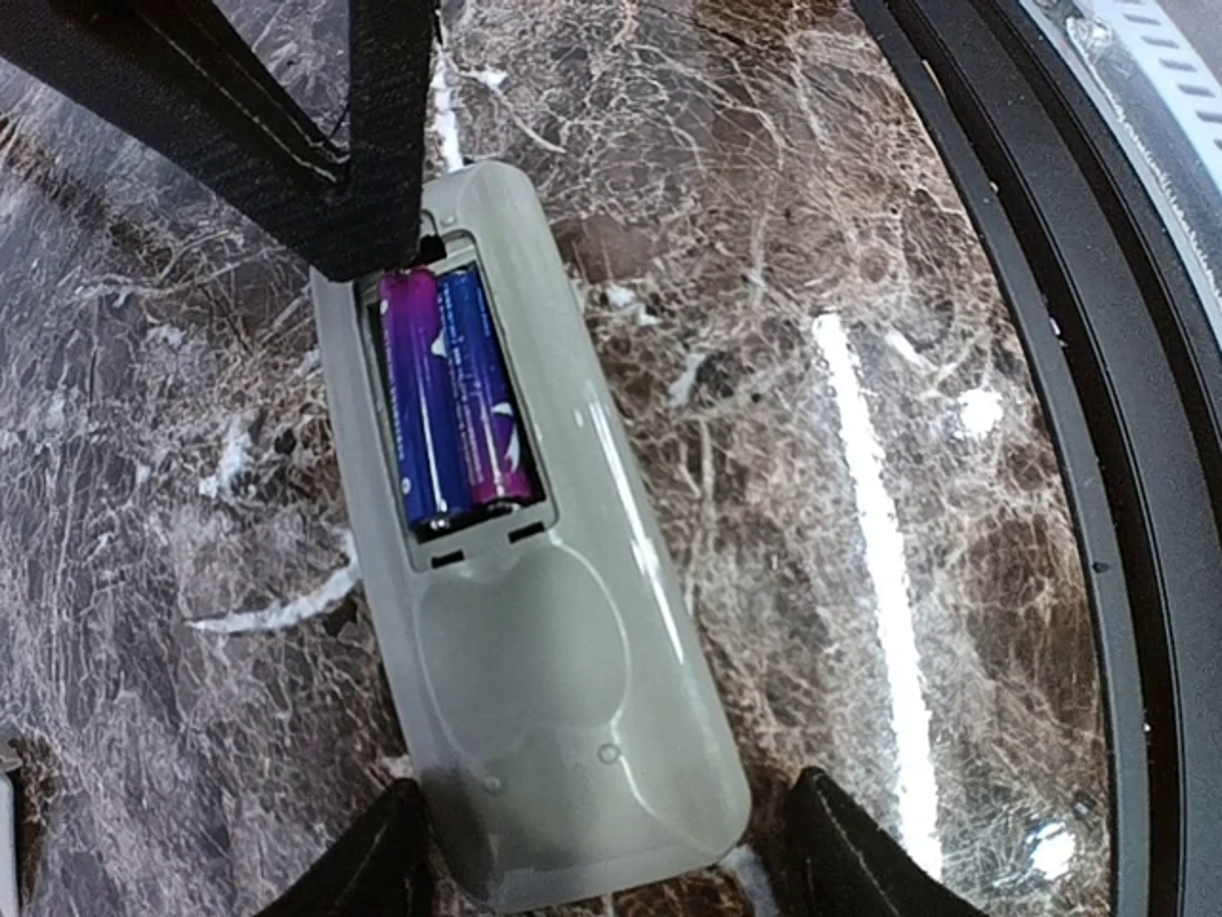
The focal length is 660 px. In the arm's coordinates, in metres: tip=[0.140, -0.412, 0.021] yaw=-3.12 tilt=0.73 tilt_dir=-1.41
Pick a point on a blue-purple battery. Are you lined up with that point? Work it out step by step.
Blue-purple battery: at (430, 467)
Spot straight below the gripper: (610, 808)
Error right in the picture ≈ -0.024 m
Error up in the picture ≈ 0.052 m
Picture right, in the arm's axes = (cos(yaw), sin(yaw)) = (cos(-3.12), sin(-3.12)) = (-1.000, -0.022)
Picture up, in the arm's axes = (-sin(yaw), cos(yaw)) = (0.022, -1.000)
Move = error right × picture right + error up × picture up = -0.024 × (-1.000, -0.022) + 0.052 × (0.022, -1.000) = (0.025, -0.051) m
New position = tip + move = (0.140, -0.412) + (0.025, -0.051) = (0.165, -0.463) m
Length of the move = √(0.025² + (-0.051)²) = 0.057 m
Lined up (within 0.02 m)? 0.057 ≥ 0.02, so no
